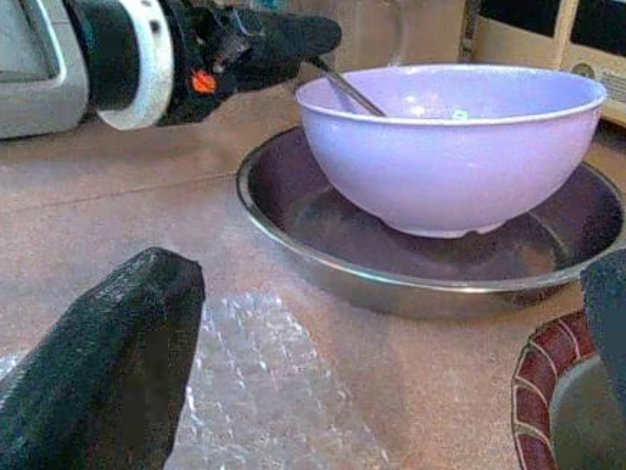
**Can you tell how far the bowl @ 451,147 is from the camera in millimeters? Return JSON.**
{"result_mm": 213}

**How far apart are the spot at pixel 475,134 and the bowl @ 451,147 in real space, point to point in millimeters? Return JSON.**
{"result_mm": 10}

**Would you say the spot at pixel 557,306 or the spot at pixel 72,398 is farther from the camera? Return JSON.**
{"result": "spot at pixel 557,306"}

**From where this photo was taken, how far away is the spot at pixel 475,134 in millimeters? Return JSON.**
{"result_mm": 209}

